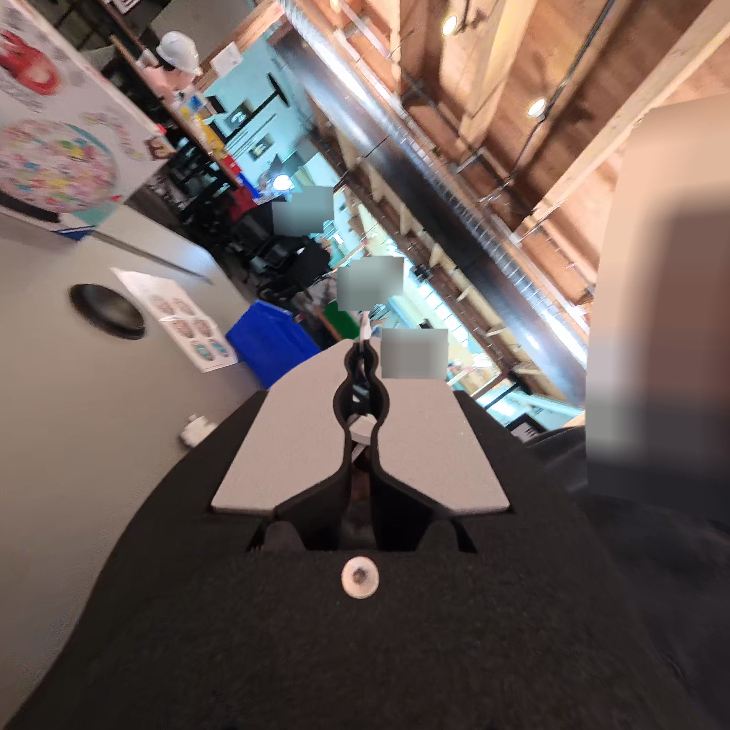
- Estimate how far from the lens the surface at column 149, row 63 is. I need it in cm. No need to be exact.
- approximately 213cm
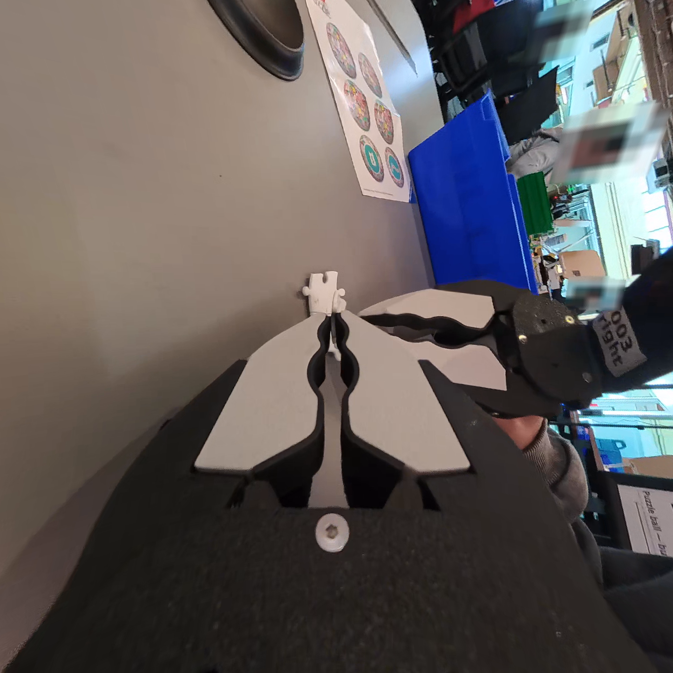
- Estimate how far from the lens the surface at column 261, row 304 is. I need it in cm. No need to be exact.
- approximately 15cm
